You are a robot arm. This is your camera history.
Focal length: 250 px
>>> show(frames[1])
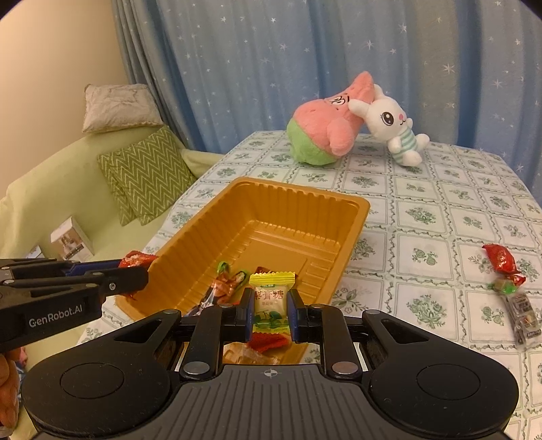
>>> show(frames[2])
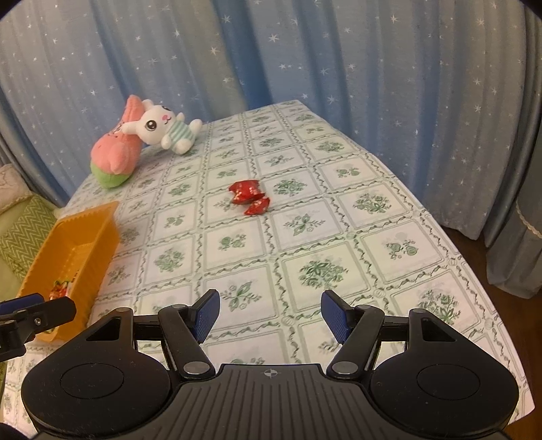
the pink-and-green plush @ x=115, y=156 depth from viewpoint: 19.4 in
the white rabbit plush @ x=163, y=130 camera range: 21.4 in
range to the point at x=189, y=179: 19.3 in
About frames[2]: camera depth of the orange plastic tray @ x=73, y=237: 16.9 in
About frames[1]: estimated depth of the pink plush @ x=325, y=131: 17.7 in
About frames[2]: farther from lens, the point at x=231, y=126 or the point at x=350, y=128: the point at x=350, y=128
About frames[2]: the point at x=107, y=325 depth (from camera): 2.8 in
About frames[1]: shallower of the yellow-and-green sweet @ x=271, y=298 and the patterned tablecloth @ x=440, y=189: the yellow-and-green sweet
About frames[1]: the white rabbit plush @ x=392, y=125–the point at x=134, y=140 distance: 46.2 in
